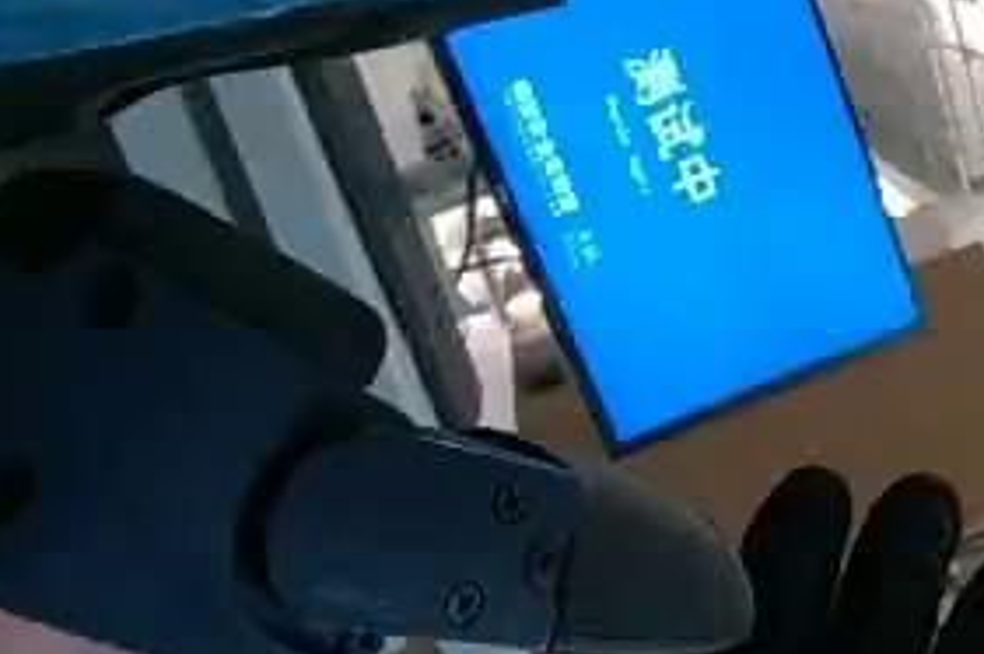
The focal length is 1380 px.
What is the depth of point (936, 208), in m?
5.745
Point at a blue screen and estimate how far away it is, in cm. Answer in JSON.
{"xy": [691, 201], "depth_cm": 128.2}
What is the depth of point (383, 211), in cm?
118.1
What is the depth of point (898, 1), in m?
5.630
